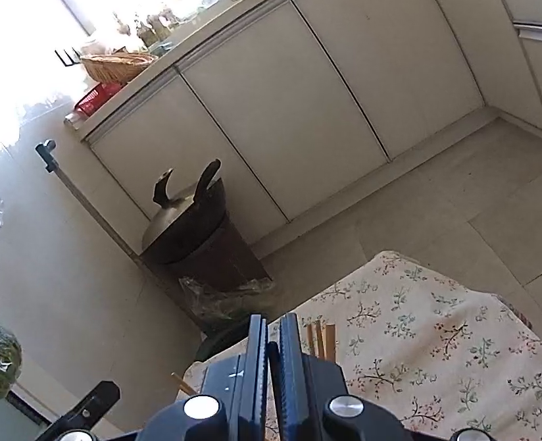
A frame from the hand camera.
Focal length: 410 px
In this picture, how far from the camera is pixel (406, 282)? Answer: about 0.578 m
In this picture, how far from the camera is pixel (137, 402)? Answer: about 0.847 m
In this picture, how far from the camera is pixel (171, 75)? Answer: about 1.157 m
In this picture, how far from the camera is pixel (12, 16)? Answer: about 1.121 m
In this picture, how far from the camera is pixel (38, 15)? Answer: about 1.311 m
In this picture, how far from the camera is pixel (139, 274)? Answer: about 1.149 m
